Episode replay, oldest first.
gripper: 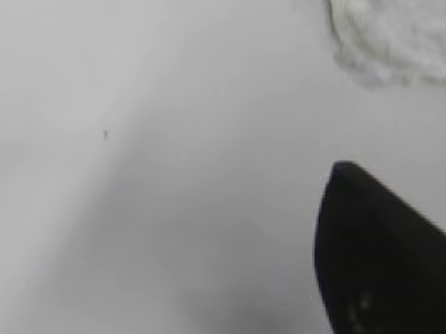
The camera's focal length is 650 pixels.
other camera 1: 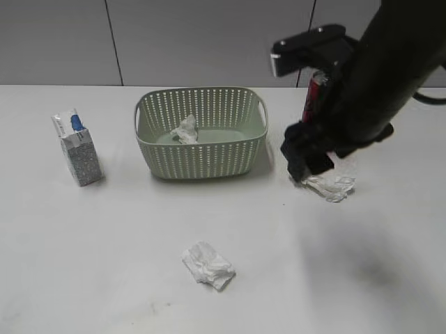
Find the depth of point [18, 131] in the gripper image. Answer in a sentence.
It's 0.257 m away.

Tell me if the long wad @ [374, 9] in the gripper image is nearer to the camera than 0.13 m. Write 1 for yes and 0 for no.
0

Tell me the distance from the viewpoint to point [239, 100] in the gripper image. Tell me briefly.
Maybe 0.265 m.

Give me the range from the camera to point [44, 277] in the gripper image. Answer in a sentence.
It's 0.272 m away.

